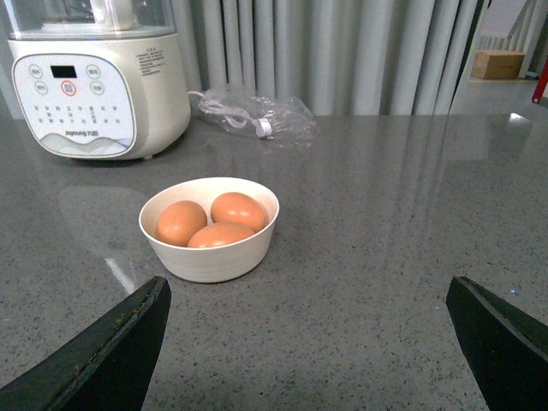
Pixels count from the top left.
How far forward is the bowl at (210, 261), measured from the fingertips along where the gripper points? about 121 mm
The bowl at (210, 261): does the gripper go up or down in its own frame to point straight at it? down
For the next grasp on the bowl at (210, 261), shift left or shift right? left
